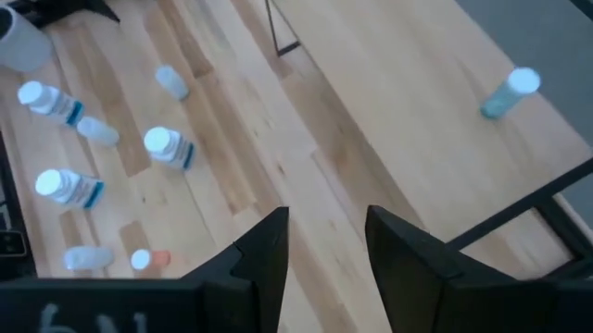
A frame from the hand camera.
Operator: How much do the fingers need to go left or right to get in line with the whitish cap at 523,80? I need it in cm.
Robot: right by 19.4 cm
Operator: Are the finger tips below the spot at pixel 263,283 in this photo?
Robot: no
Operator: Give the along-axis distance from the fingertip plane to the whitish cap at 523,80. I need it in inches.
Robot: ~7.4 in
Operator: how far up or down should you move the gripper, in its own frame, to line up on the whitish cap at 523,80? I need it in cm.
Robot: up by 3.7 cm
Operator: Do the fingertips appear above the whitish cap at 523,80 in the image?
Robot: no
